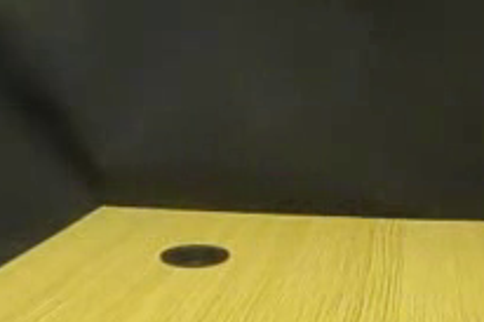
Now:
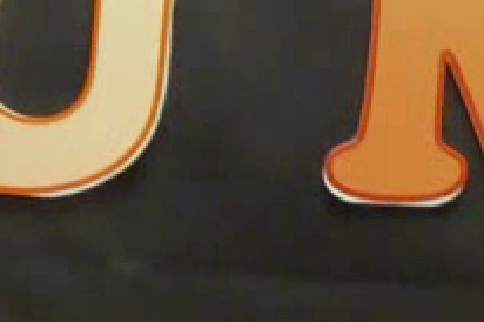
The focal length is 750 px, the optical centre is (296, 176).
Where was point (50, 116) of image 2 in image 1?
out of view
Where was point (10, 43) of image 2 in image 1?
out of view
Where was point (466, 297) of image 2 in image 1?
out of view
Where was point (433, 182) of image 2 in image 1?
out of view
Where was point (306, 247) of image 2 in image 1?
out of view
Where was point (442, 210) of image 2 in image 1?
out of view
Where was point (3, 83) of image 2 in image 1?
out of view
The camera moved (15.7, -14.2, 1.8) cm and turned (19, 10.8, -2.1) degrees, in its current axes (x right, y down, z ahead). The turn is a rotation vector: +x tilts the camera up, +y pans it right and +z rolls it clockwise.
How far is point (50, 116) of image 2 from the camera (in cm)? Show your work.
Same point in image 1: out of view, so can't triangulate
Depth ~ 65.3 cm
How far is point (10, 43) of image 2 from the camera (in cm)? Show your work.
Same point in image 1: out of view, so can't triangulate
Depth ~ 65.0 cm
